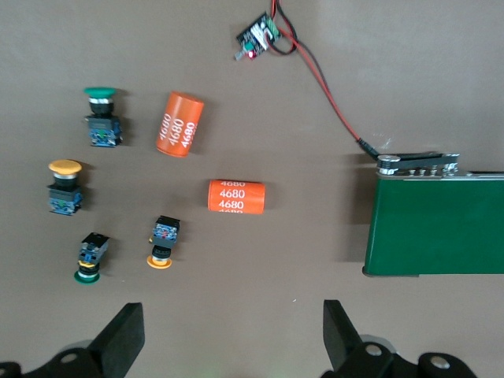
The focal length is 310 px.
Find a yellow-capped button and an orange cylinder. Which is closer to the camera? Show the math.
Yellow-capped button: pixel (64, 167), depth ≈ 43.4 cm
Orange cylinder: pixel (184, 108), depth ≈ 39.4 cm
Comparison: 39.4 < 43.4
Closer to the camera: orange cylinder
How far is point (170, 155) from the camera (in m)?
0.456
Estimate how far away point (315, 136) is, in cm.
44.8
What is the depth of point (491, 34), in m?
0.403
